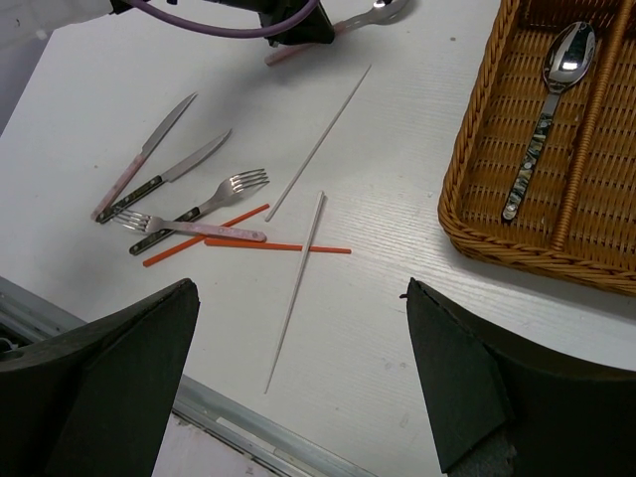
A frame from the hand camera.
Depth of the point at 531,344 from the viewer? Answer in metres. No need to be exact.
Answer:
I'd estimate 0.09 meters.
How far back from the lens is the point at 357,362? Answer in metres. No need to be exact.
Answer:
Estimated at 0.40 meters.
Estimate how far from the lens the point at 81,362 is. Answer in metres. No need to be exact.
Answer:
Roughly 0.08 meters.
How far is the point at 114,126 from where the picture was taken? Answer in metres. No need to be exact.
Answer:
Maybe 0.59 meters.
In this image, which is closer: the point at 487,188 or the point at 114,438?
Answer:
The point at 114,438 is nearer.
